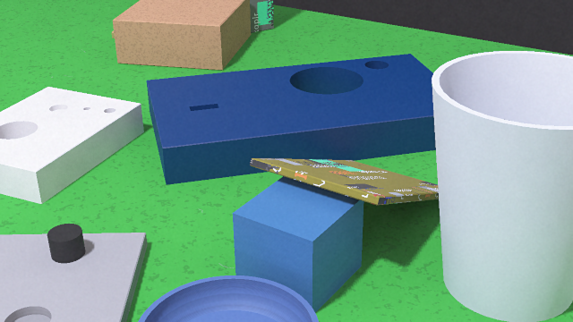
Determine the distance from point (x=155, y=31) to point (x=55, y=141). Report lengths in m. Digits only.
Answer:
0.184
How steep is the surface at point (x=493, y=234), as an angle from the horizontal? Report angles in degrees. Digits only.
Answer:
83
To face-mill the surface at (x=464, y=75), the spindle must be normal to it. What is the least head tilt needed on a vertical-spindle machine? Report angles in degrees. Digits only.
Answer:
82
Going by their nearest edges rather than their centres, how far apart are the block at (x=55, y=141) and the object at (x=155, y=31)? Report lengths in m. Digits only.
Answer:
0.103
